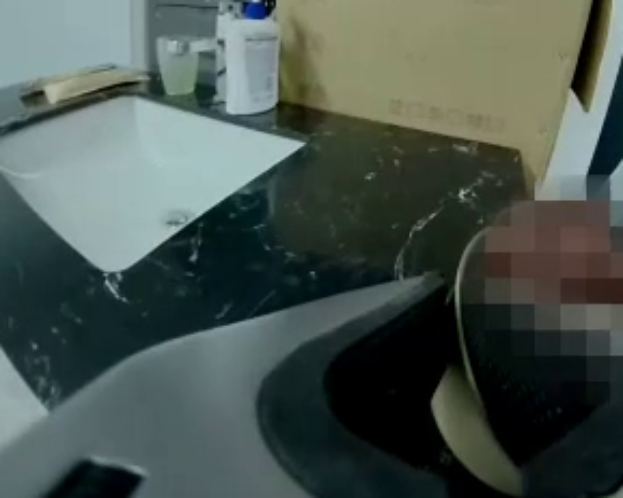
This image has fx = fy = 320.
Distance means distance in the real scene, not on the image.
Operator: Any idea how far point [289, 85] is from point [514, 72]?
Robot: 401 mm
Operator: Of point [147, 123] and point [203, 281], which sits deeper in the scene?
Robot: point [147, 123]
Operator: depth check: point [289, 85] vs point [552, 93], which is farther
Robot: point [289, 85]
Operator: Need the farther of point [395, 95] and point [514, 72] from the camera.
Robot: point [395, 95]
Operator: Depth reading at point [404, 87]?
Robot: 467 mm
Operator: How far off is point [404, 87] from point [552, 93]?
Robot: 245 mm
